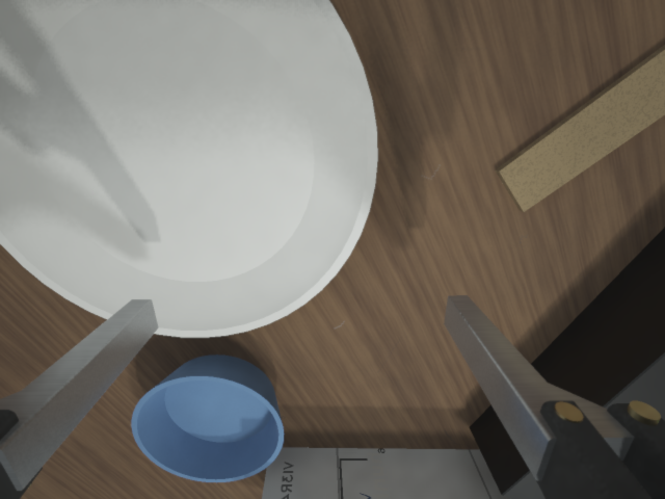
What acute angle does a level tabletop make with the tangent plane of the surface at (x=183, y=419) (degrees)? 0
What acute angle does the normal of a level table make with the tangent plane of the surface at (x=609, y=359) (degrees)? 0
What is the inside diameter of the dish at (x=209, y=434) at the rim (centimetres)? 7
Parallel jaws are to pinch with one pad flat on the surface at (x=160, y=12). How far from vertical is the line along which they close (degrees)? 0
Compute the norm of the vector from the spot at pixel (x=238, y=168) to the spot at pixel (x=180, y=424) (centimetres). 14
